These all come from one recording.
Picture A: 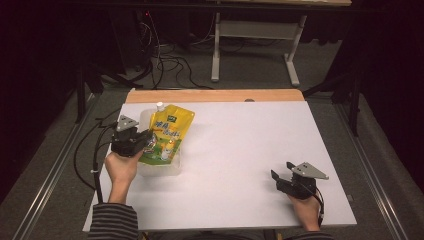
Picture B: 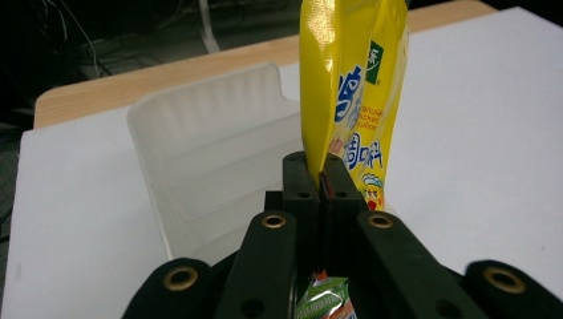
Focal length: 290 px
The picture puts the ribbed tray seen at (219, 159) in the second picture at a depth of 245 mm.
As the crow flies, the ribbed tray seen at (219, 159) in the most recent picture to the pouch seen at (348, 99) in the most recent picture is 163 mm.
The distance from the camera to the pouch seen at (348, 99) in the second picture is 103 mm.
